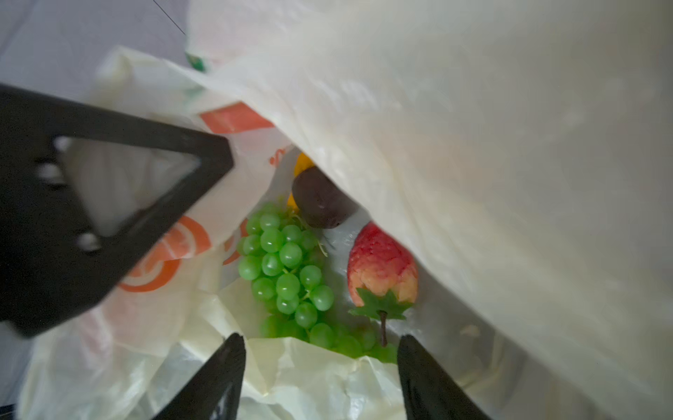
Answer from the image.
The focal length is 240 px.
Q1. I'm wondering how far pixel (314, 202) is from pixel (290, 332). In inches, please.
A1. 4.0 in

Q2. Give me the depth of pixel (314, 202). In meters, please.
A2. 0.201 m

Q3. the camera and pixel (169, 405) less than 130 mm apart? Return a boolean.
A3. true

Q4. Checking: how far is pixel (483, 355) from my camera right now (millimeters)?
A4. 161 mm

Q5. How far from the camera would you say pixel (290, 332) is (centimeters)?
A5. 18.9 cm

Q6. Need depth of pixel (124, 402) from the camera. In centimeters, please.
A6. 12.7 cm

